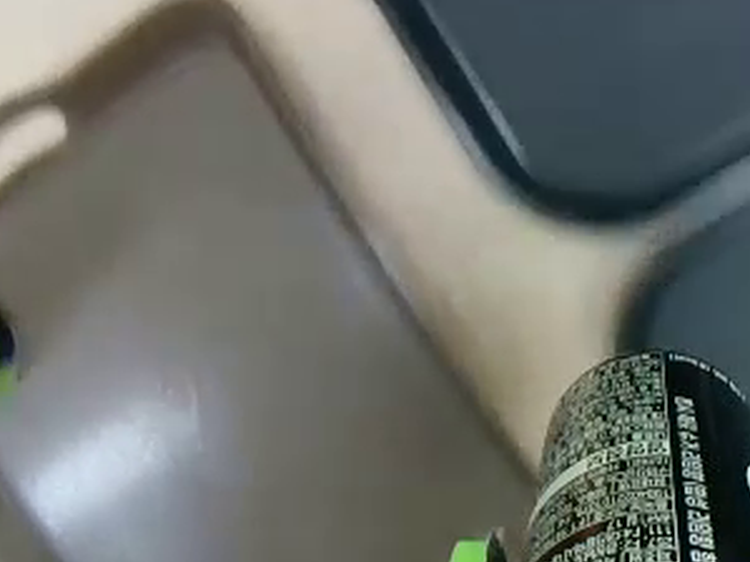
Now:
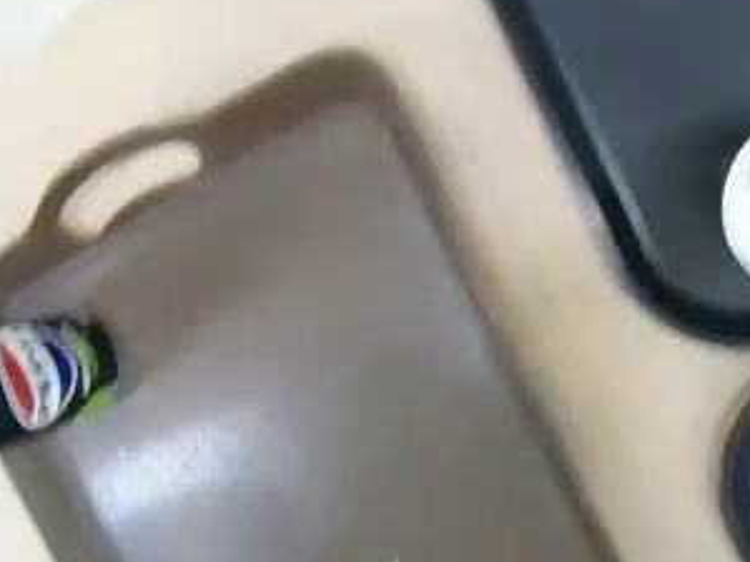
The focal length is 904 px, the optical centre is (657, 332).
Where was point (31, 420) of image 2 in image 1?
out of view
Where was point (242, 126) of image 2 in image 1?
[99, 84]
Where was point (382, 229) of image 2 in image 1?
[251, 166]
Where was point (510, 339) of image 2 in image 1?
[392, 259]
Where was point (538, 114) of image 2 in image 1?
[390, 28]
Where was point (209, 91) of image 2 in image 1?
[68, 57]
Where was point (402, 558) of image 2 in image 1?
[318, 495]
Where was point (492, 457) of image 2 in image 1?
[391, 380]
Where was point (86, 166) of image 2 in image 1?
out of view
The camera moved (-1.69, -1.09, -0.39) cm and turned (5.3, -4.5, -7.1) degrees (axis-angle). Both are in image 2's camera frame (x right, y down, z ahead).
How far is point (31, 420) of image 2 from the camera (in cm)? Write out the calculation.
Match in image 1: out of view, so can't triangulate
Depth by eye ≈ 31.5 cm
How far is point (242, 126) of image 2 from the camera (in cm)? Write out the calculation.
Match in image 1: (99, 84)
Lens distortion: too large to triangulate
Depth by eye ≈ 35.0 cm
